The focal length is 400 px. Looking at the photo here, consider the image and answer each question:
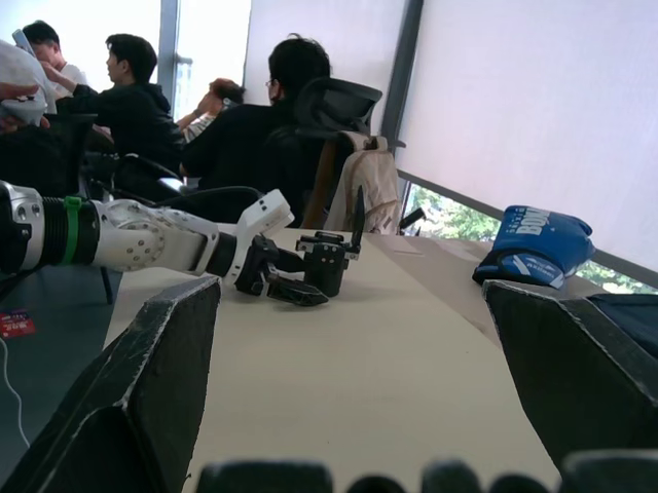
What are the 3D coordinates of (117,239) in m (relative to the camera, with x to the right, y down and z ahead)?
(-0.191, -0.006, 0.357)

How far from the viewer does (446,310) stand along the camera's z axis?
0.519m

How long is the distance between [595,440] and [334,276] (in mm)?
420

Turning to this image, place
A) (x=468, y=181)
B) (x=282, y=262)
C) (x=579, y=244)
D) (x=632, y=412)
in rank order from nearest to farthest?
(x=632, y=412), (x=282, y=262), (x=579, y=244), (x=468, y=181)

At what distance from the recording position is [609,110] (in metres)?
0.929

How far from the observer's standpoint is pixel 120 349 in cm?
6.5

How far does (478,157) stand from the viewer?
125.1 centimetres

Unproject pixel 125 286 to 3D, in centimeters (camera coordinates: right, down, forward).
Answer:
(-21.4, 4.1, 41.6)

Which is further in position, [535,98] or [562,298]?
[535,98]

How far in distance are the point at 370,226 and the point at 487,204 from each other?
0.413 metres

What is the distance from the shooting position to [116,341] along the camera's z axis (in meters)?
0.067

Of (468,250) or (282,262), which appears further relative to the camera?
(468,250)

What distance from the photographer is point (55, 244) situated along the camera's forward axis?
1.084 ft

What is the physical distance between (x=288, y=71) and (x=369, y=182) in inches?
17.50

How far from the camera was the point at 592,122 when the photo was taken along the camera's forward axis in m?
0.961

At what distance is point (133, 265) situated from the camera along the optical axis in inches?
14.87

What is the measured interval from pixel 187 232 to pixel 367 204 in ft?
2.099

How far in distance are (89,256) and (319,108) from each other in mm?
785

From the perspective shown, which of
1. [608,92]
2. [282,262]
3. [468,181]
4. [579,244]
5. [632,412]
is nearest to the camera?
[632,412]

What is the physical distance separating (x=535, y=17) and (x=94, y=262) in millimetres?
1214

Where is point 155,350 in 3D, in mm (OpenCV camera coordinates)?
(-29, 17, 65)

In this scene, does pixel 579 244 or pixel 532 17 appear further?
pixel 532 17

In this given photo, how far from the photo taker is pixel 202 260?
1.374ft
